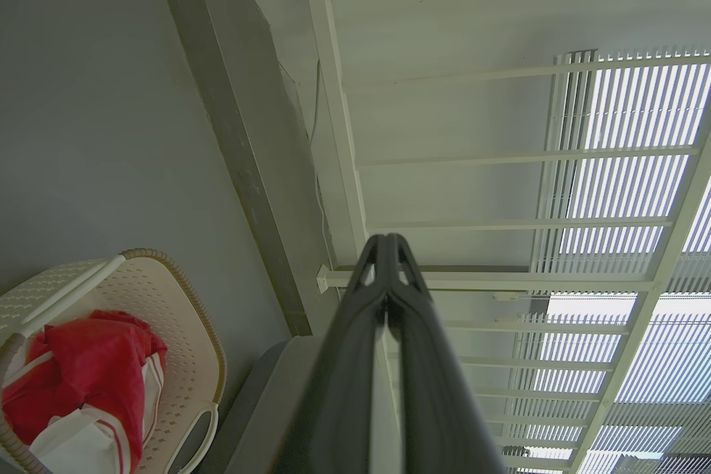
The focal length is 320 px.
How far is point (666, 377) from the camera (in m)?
1.159
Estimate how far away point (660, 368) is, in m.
1.143
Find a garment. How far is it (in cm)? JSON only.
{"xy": [95, 354], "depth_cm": 37.5}
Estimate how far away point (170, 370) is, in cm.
48.7
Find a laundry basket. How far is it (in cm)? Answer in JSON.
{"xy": [135, 284], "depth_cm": 42.8}
